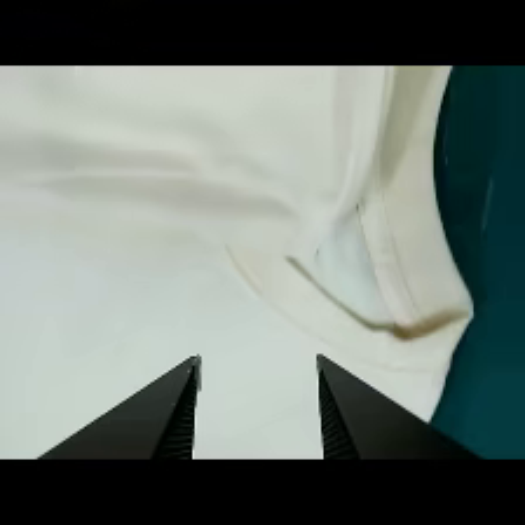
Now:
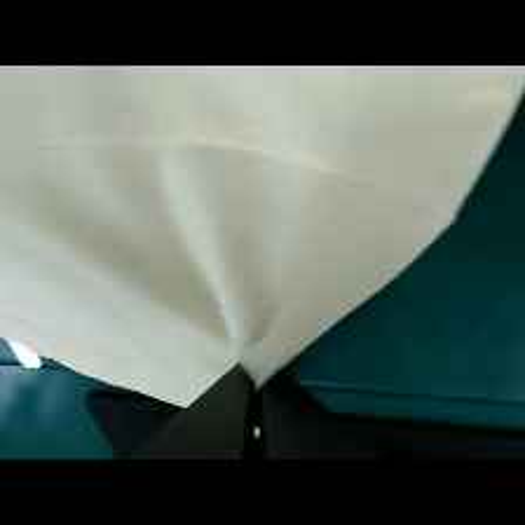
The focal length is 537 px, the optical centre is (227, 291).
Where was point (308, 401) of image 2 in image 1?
on the gripper
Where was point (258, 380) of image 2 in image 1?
on the gripper
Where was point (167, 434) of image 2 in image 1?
on the gripper
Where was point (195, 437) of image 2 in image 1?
on the gripper
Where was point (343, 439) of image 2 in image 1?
on the gripper
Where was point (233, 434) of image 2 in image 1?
on the gripper
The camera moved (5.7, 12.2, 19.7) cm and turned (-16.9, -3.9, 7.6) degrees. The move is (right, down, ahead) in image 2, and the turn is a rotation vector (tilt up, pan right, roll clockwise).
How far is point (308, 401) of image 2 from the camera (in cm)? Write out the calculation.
Same point in image 1: it moves with the camera, so can't triangulate
Estimated depth ~ 12.7 cm
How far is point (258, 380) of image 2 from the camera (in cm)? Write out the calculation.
Same point in image 1: it moves with the camera, so can't triangulate
Estimated depth ~ 14.6 cm
